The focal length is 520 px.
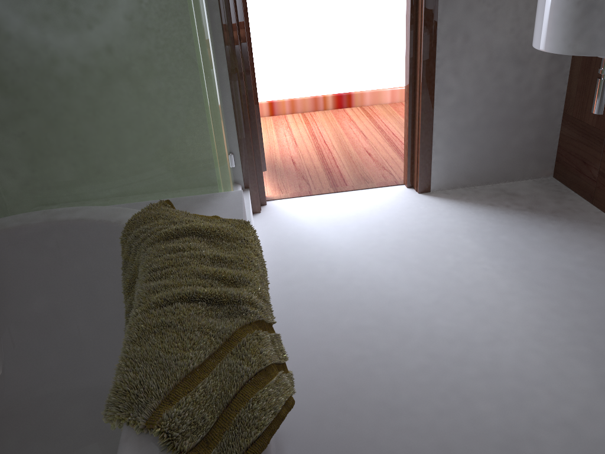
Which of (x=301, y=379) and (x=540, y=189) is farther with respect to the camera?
(x=540, y=189)

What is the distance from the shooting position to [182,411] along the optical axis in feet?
2.38

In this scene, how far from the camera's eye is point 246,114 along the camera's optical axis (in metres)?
2.21

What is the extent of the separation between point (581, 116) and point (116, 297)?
2.01 meters

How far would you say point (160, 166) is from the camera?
4.92 feet

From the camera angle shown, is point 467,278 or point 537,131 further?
point 537,131

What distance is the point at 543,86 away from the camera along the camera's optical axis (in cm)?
231

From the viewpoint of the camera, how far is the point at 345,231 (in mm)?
2210

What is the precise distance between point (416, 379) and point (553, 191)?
1395 mm

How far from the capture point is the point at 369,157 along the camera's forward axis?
2933 millimetres

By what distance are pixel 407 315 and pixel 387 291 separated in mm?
145

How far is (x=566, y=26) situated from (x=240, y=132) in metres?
1.27

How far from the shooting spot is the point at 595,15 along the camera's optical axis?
5.15ft

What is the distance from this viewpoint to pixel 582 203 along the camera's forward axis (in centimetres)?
227

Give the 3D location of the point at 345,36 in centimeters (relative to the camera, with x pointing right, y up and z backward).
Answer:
(30, 132, -364)

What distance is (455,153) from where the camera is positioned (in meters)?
2.41

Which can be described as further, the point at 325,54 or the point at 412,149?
the point at 325,54

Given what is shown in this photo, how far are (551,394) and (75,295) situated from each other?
129 centimetres

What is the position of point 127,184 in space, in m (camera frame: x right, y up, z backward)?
(-0.50, 0.12, -1.51)

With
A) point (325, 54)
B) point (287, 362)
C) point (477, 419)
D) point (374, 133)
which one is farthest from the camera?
point (325, 54)

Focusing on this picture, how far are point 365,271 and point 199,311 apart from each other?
107 centimetres

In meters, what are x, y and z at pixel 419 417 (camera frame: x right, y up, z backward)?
(0.30, -0.48, -1.32)

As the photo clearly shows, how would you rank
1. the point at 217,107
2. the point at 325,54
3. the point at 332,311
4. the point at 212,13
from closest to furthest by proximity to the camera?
the point at 217,107
the point at 332,311
the point at 212,13
the point at 325,54
